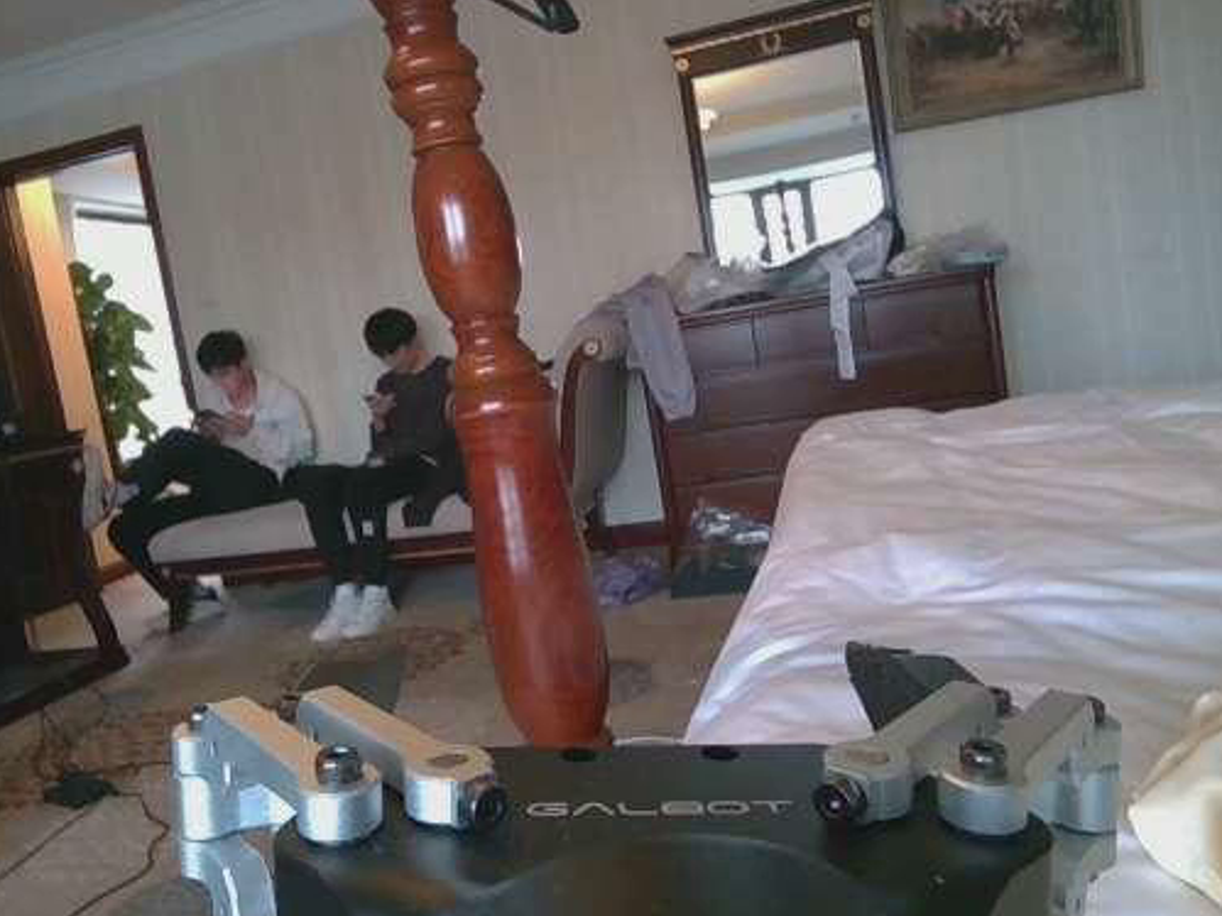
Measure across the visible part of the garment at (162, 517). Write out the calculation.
True span: about 55.5 cm
Edge pixels: (125, 554), (233, 451)
Span in the image = sqrt((233 - 125)^2 + (554 - 451)^2) = 149 px
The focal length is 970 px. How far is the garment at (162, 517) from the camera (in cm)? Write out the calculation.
Distance = focal length * true span / span in the image = 970 * 55.5 / 149 = 361.3 cm
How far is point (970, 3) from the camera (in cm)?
334.5
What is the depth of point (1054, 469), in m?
1.11
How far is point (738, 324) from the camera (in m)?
3.24
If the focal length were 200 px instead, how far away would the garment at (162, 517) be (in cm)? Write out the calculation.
Distance = focal length * true span / span in the image = 200 * 55.5 / 149 = 74.5 cm
